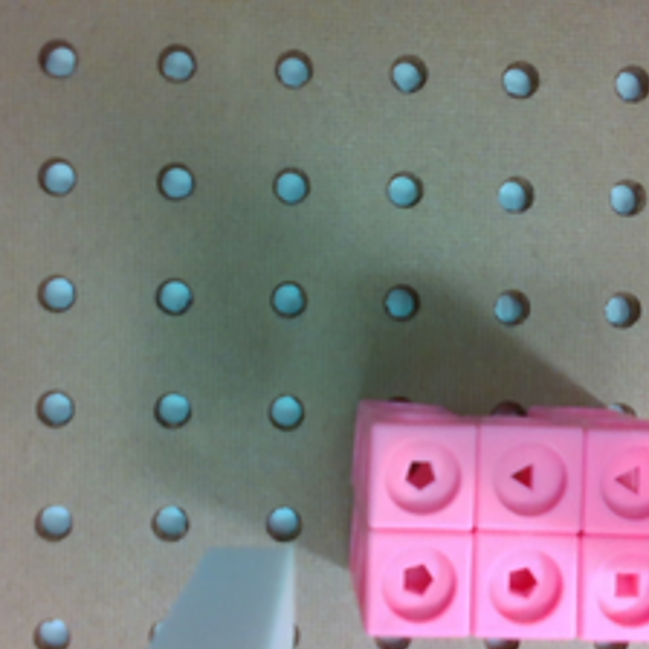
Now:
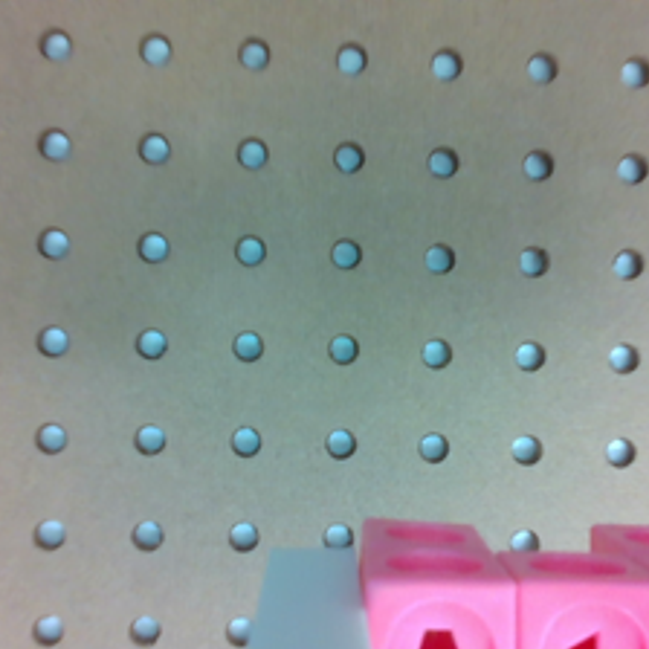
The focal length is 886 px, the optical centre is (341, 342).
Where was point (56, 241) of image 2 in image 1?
[60, 175]
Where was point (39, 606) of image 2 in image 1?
[41, 607]
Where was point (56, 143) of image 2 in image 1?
[60, 57]
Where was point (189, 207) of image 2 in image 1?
[219, 134]
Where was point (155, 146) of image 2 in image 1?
[177, 61]
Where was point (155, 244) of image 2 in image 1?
[177, 179]
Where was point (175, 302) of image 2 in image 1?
[202, 248]
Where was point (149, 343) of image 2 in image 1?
[170, 296]
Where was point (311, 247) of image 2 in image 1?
[362, 183]
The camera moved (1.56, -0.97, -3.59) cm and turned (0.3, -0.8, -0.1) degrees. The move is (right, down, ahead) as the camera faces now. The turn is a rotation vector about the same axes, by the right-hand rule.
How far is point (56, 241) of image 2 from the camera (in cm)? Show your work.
In image 1: (60, 175)
Lens distortion: small
Without the rotation = (60, 175) rotated by (-0.3, 0.8, 0.1) degrees = (74, 180)
Disparity in y = 180 - 241 = -61 px
Pixels from centre = 180 - 342 = -162 px
Depth = (focal length * move down - pixels from centre * move ahead) / disparity = (886 * (-0.97) - (-162) * (-3.59)) / (-61) = (-859.42 - 581.58) / (-61) = -1441 / (-61) = 23.6 cm
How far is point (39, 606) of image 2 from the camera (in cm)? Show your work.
In image 1: (41, 607)
Lens distortion: small
Without the rotation = (41, 607) rotated by (-0.3, 0.8, 0.1) degrees = (54, 610)
Disparity in x = 54 - 39 = 15 px
Pixels from centre = 54 - 341 = -287 px
Depth = (focal length * move right - pixels from centre * move ahead) / disparity = (886 * 1.56 - (-287) * (-3.59)) / 15 = (1382.16 - 1030.33) / 15 = 351.83 / 15 = 23.5 cm
